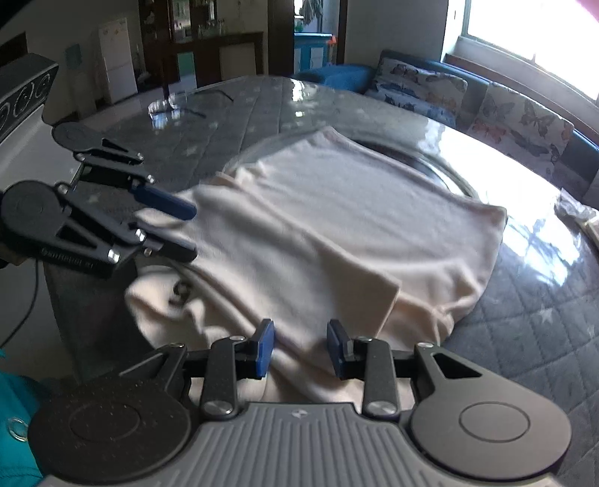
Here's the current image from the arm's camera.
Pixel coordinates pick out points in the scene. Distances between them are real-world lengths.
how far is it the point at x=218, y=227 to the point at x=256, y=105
15.5 inches
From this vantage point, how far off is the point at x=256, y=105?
19.6 inches
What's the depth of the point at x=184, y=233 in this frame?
8.8 inches
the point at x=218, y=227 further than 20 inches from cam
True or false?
false
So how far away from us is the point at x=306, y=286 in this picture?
7.7 inches
